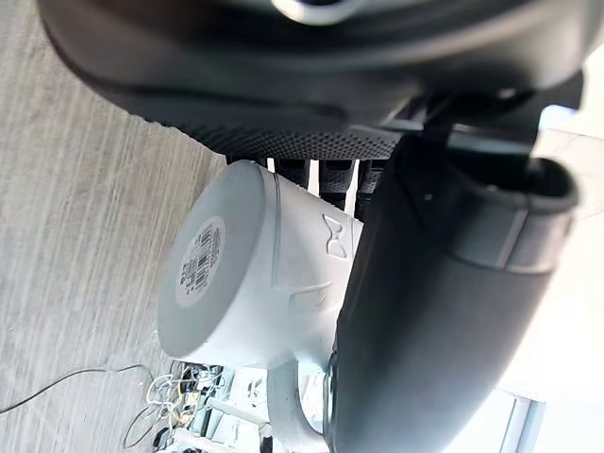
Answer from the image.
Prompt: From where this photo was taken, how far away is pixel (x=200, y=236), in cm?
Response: 10.2 cm

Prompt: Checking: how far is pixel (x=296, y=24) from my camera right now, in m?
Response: 0.038 m

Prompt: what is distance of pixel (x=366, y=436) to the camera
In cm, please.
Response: 6.1 cm

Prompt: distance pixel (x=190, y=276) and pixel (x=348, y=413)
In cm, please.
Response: 6.7 cm

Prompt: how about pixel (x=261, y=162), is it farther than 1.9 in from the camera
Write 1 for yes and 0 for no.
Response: 1

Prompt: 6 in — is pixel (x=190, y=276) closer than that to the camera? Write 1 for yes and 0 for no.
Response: 1

